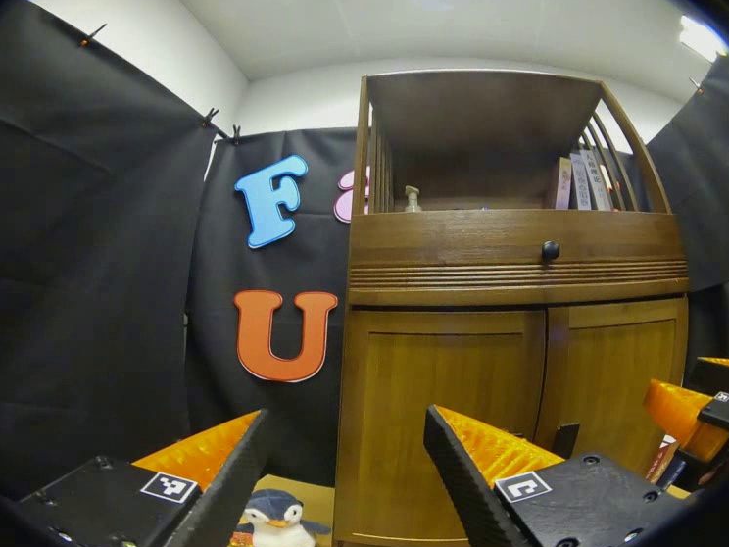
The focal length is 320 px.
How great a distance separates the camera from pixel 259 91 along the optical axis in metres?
1.57

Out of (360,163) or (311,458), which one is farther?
(311,458)

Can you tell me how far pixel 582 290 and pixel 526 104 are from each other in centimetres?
53.3

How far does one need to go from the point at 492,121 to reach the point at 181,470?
83.4cm

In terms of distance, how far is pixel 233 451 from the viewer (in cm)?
9.2

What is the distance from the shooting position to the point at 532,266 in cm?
35.7

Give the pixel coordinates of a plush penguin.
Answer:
(280, 527)

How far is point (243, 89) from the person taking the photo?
157.4 cm

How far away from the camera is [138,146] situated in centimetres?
62.6

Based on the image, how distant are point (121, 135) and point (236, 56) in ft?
4.94

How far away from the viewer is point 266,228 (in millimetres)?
873

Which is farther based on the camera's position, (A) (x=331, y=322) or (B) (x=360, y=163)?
(A) (x=331, y=322)

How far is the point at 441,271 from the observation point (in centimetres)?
38.2

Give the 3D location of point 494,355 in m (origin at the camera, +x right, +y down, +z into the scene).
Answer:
(0.160, 0.114, 0.351)

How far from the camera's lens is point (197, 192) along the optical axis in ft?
2.75

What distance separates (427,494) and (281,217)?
32.96 inches

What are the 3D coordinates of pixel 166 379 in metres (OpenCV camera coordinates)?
(-0.510, 0.313, 0.648)

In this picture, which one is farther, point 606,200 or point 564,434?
point 606,200
